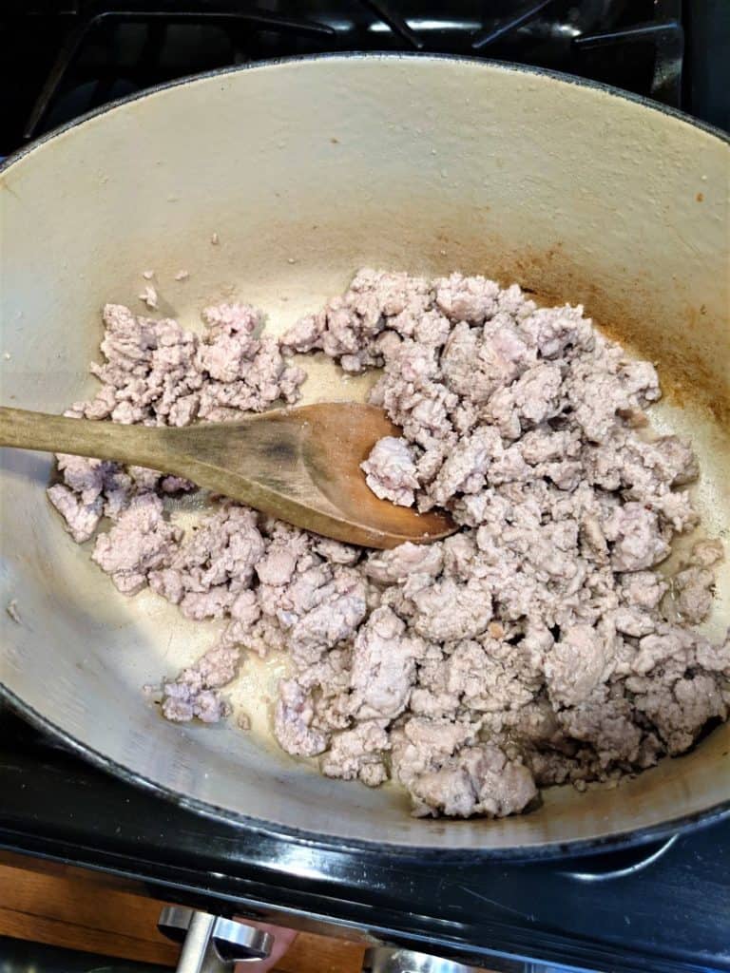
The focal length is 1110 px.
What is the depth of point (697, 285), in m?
0.441
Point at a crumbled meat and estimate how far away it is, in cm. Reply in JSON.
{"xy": [382, 666], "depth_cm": 42.2}
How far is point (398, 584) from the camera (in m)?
0.439
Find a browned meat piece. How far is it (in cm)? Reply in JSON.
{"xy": [201, 687], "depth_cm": 43.6}
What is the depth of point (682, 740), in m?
0.400
